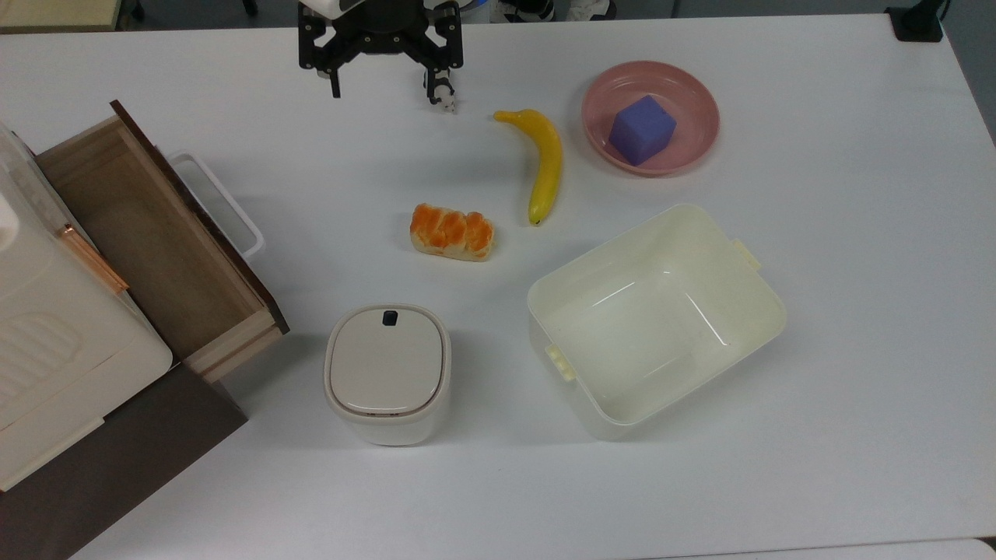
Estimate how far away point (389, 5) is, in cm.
55.1
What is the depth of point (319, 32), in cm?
60.6
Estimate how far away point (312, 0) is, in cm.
48.9
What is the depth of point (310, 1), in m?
0.491
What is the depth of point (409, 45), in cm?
62.0
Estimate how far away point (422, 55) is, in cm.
63.3
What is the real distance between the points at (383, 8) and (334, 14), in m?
0.064
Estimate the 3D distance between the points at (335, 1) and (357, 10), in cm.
6.9
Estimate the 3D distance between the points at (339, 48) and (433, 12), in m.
0.091
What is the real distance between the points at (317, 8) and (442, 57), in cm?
18.0
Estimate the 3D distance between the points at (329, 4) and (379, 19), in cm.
8.0
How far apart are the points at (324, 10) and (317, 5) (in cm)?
0.6
